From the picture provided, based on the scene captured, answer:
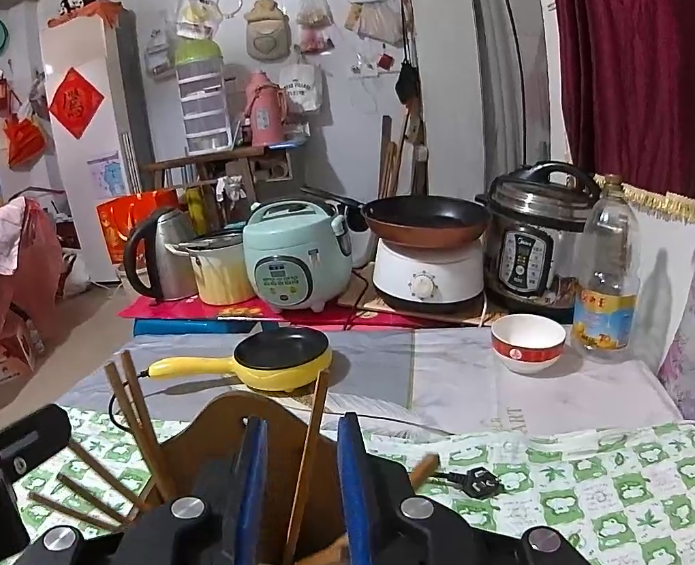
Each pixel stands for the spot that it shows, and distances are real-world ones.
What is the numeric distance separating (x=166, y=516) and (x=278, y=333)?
0.63 meters

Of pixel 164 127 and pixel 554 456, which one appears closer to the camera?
pixel 554 456

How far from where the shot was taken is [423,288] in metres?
0.76

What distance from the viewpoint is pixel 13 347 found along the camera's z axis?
146.3cm

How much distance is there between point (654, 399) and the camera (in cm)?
47.5

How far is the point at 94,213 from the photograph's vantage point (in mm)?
2199

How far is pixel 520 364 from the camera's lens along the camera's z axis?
1.861 feet

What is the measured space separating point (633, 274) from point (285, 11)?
7.110 ft

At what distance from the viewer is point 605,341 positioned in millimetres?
577

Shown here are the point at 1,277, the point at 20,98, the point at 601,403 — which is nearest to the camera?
the point at 601,403

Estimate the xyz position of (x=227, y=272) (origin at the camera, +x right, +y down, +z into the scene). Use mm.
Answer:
(-262, -25, 894)

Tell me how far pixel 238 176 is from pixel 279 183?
21.4 centimetres

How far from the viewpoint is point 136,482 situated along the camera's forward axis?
39.3 cm

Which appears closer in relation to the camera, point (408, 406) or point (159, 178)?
point (408, 406)

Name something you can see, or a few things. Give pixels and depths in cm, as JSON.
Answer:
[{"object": "chopstick", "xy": [306, 459], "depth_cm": 22.5}]

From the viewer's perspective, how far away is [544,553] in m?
0.06

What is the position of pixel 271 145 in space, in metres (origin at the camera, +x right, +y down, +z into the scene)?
(-0.347, -0.657, 1.902)

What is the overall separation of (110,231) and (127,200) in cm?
17.8
